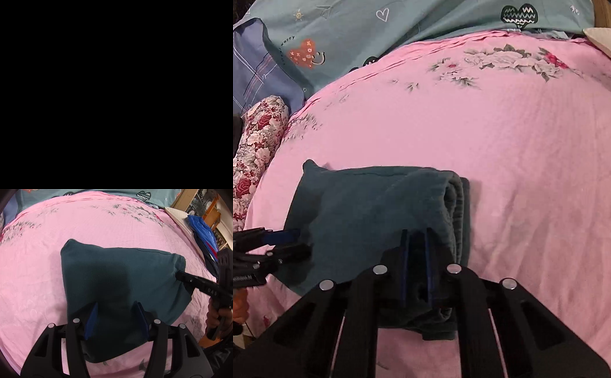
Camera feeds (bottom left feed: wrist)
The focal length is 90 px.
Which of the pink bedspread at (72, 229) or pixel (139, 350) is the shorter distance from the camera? Pixel (139, 350)
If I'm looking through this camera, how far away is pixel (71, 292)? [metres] Around 0.108 metres
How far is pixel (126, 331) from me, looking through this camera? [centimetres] Around 11.0 centimetres
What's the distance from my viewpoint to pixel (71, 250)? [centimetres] Around 12.3 centimetres
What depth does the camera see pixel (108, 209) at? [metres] Around 0.268 metres
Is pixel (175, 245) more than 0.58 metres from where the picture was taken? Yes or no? No
